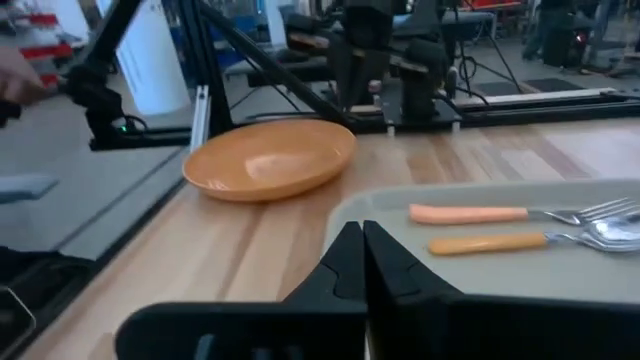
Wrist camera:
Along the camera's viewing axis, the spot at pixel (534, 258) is 27.5cm out.
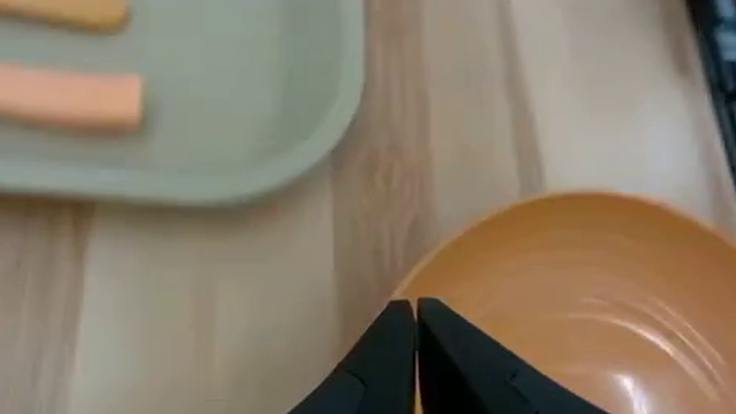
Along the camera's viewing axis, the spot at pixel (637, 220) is 23.5cm out.
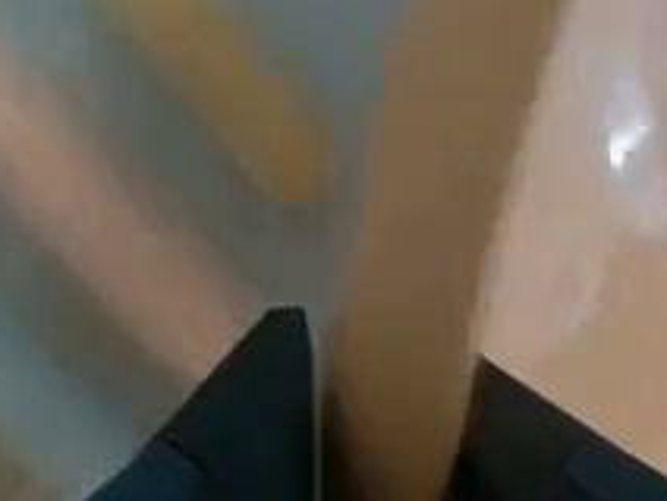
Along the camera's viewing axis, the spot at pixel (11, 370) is 17.9cm out.
